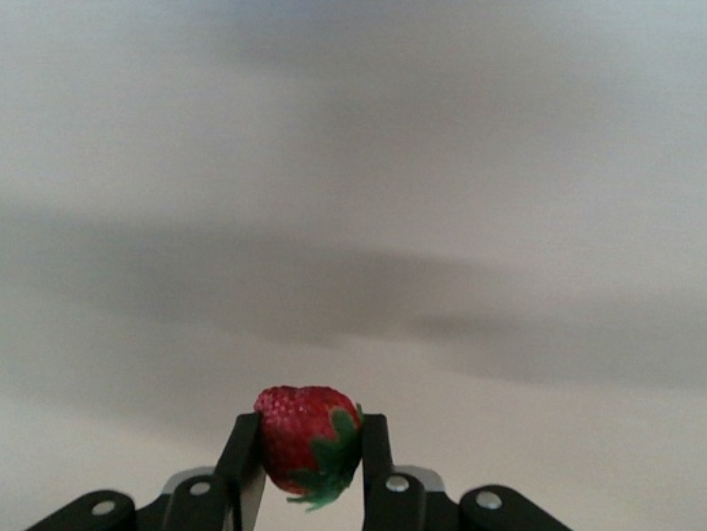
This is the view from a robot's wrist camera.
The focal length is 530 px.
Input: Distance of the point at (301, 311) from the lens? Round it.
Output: 9 in
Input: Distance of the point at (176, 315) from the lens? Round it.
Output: 10 in
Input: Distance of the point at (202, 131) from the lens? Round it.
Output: 8 in
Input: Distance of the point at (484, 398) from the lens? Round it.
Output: 9 in
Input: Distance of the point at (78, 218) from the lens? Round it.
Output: 9 in
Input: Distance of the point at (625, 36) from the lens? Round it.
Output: 6 in
